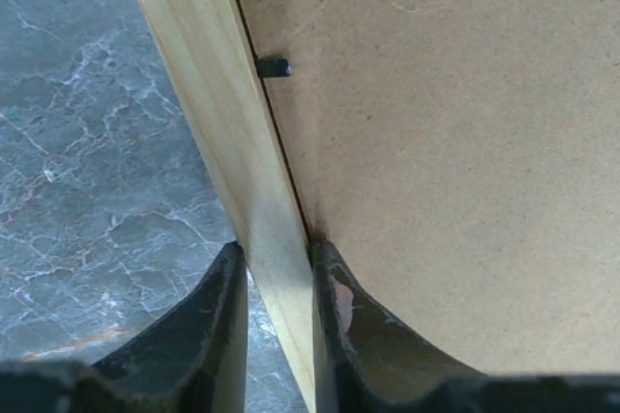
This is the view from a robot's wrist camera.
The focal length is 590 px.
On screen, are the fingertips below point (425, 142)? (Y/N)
Y
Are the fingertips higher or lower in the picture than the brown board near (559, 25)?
lower
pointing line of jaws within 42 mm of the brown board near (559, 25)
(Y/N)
N
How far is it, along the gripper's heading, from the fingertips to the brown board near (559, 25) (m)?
0.016 m
